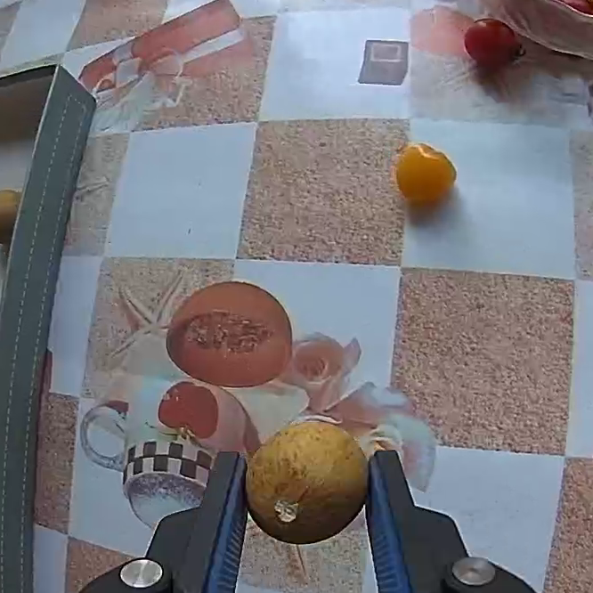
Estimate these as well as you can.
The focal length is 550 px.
The brown longan is staying where it is; to get the yellow tomato at pixel x=425, y=172 there, must it go farther from the camera or closer to it?
closer
The yellow tomato at pixel x=425, y=172 is where the brown longan has to end up. Which way does it move, left or right?
right
For grasp planning: is the width of the brown longan less than 0.01 m? Yes or no?
no
If the gripper fingers can only open to 0.043 m, is the yellow tomato at pixel x=425, y=172 too wide to fit between them? Yes or no?
no
From the yellow tomato at pixel x=425, y=172, which vertical direction in the image leads to the brown longan? Say up or down.
down
